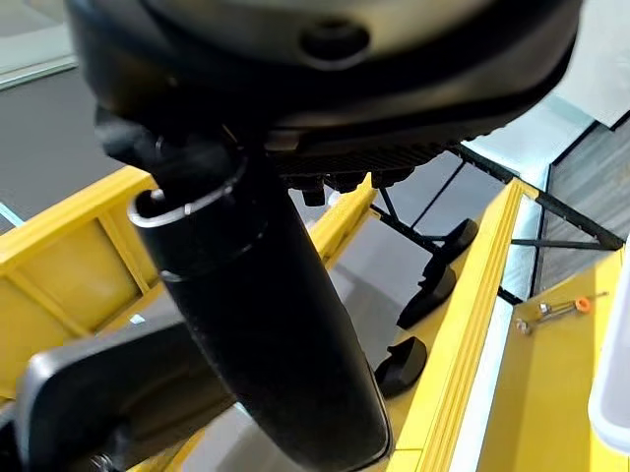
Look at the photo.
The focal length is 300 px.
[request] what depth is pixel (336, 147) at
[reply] Approximately 7.0 centimeters.
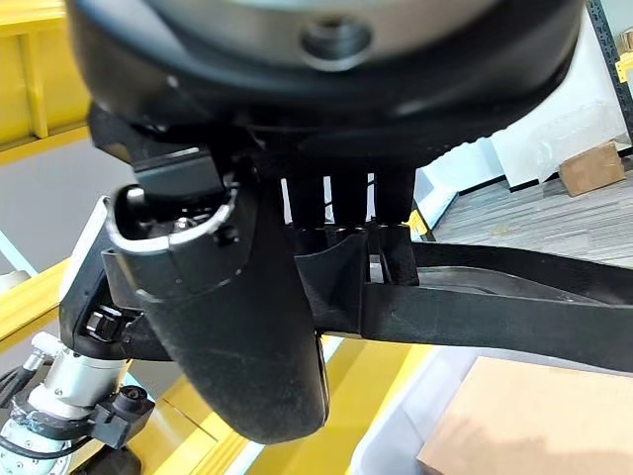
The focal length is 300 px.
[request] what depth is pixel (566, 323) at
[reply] Approximately 10.6 centimeters.
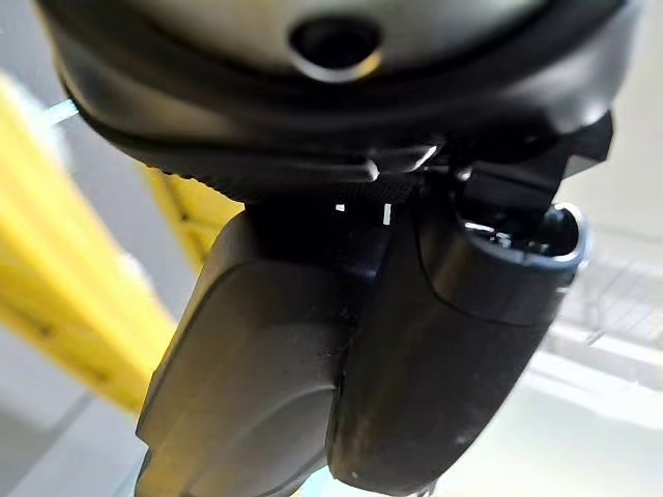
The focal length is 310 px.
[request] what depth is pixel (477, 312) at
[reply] Approximately 7.7 centimeters.
